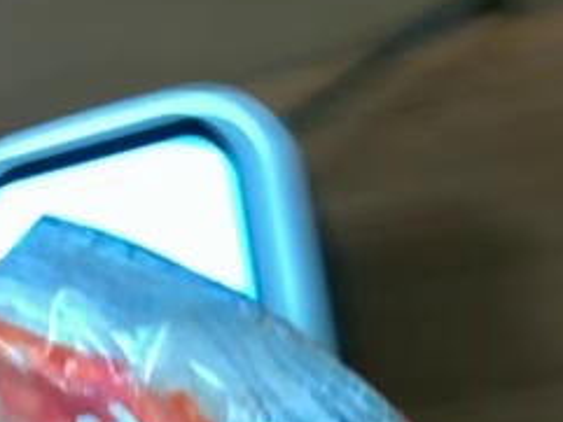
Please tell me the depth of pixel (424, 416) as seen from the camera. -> 214 millimeters.
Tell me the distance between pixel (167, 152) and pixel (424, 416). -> 105 millimeters.
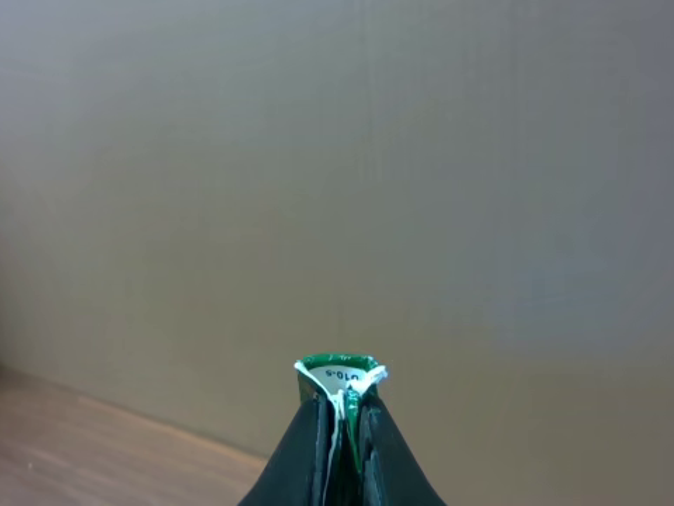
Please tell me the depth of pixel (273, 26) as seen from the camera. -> 313 millimeters.
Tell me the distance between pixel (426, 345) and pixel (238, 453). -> 245 millimeters.
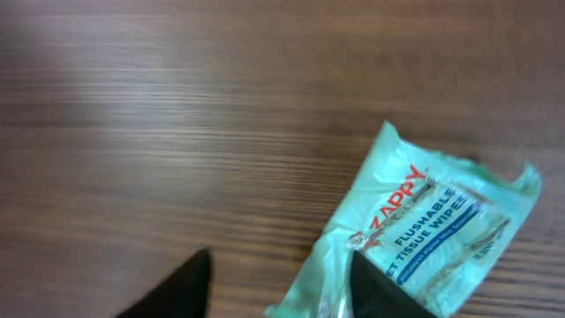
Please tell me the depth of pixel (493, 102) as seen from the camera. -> 148 millimeters.
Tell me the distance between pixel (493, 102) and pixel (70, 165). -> 243 millimeters.
